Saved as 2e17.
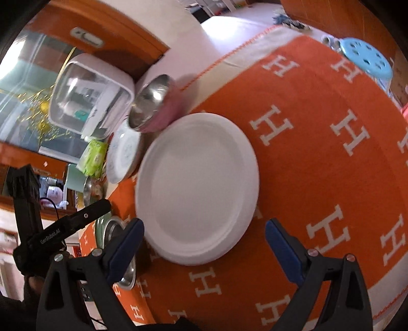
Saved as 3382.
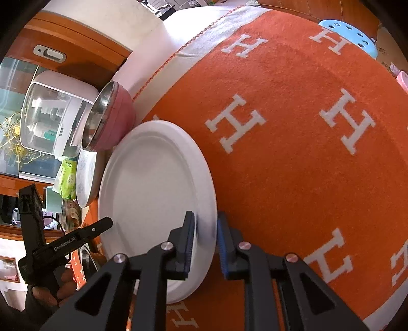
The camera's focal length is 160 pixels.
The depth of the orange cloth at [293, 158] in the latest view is 10.7 centimeters.
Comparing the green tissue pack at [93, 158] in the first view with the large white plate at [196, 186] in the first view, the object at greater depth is the green tissue pack.
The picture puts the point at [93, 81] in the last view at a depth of 38.2 centimeters.
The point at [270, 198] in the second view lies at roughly 11.3 centimeters from the camera.
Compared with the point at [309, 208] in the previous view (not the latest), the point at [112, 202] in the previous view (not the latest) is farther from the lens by 24.0 centimeters.
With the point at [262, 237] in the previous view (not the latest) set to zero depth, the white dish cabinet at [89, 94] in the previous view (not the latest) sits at 20.0 centimeters.
